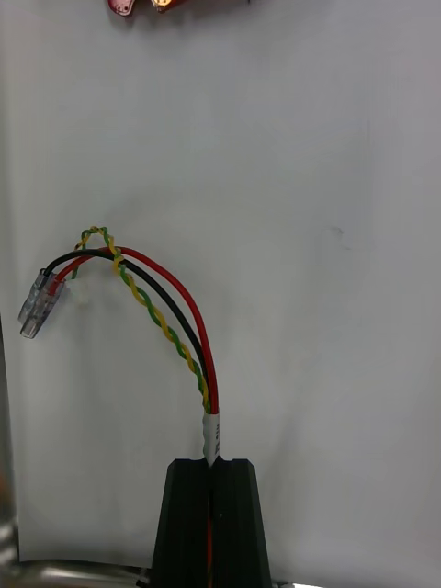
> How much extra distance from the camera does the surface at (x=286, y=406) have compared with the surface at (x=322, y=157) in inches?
~1.1 inches
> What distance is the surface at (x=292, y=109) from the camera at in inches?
~4.0 inches
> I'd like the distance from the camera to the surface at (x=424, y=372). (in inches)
~4.9 inches
